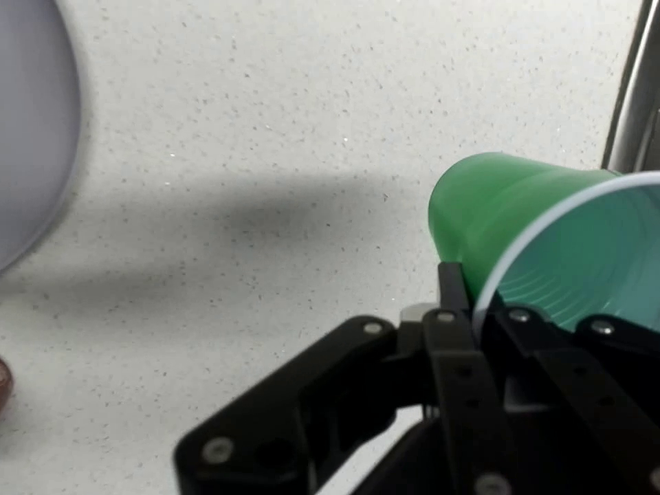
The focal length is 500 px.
the speckled white counter at column 253, row 97 z distance from camera	318 mm.
the speckled white counter at column 253, row 97 to point column 104, row 139 straight line	91 mm.
farther of point column 269, row 135 and point column 191, row 373	Point column 191, row 373.
distance from camera to point column 180, row 176	325 mm.
point column 271, row 113 range from camera	324 mm.
point column 165, row 128 depth value	313 mm.
point column 199, row 166 observed depth	326 mm.
